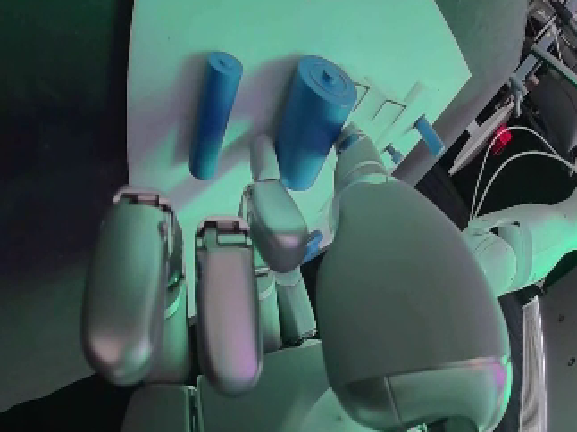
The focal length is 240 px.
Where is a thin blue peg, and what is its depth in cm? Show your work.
Pixel: (211, 115)
Edge pixels: (202, 179), (226, 53)
Span in the image = √((226 − 202)² + (179 − 53)²) = 128 px
Actual span ≈ 4.8 cm
Depth = focal length × actual span / span in the image = 240 × 4.8 / 128 = 9.0 cm
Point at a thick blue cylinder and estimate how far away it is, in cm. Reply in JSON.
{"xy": [311, 122], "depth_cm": 11.2}
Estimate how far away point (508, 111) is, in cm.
119.7
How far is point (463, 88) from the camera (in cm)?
32.8
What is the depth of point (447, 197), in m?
2.134
